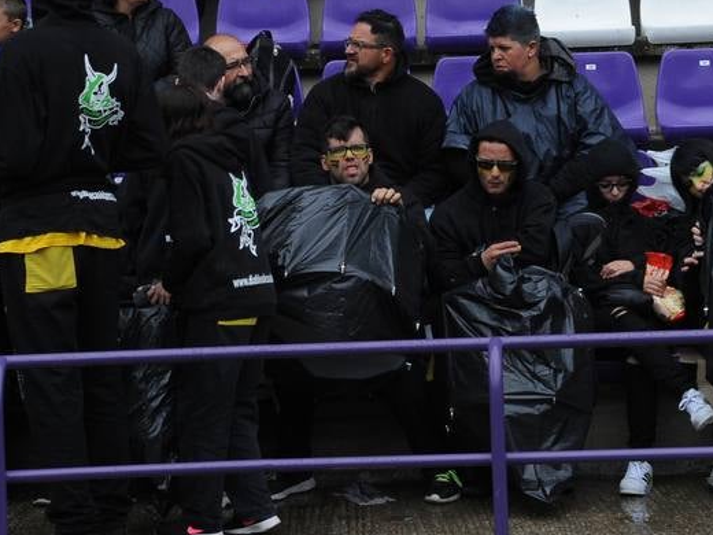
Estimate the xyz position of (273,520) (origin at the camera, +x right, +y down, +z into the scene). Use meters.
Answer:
(-0.30, 0.92, 7.21)

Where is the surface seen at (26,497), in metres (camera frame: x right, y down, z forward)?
(-1.30, 0.91, 7.80)

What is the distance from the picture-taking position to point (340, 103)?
833 cm

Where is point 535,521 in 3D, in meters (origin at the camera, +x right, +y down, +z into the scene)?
(0.66, 0.94, 7.35)

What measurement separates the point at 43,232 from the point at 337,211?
4.49 feet

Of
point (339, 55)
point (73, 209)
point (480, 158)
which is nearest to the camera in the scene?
point (73, 209)

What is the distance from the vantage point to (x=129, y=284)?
7419mm

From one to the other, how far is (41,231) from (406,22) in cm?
403

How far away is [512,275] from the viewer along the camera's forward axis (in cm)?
753

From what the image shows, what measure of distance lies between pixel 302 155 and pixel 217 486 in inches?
63.2

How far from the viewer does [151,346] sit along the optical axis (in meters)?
7.32

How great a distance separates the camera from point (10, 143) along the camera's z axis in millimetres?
6449

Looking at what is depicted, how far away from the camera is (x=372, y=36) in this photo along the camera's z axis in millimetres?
8222

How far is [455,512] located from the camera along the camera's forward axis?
7490mm

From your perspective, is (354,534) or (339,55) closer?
(354,534)

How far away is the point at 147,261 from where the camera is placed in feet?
22.3

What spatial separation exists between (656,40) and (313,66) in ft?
5.77

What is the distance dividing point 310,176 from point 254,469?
185cm

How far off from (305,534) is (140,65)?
1837 millimetres

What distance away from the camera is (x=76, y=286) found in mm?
6705

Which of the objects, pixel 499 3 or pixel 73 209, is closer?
pixel 73 209

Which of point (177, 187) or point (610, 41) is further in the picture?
point (610, 41)

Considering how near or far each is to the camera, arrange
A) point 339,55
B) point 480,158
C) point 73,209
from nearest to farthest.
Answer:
point 73,209, point 480,158, point 339,55
